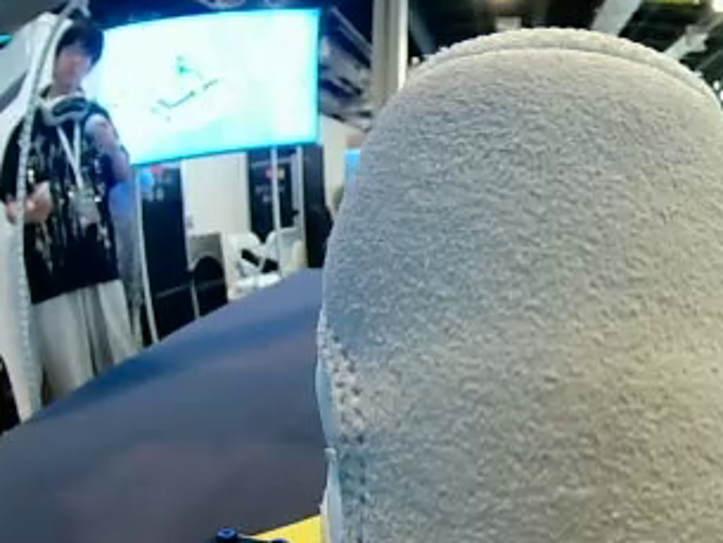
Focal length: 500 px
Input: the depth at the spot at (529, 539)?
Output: Approximately 4.8 cm.
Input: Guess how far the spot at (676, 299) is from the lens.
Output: 5.0 cm.
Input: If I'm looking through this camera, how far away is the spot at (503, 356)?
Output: I'd estimate 5.4 cm.
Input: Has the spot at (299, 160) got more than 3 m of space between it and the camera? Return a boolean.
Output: true
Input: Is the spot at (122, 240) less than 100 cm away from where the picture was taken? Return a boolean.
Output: false
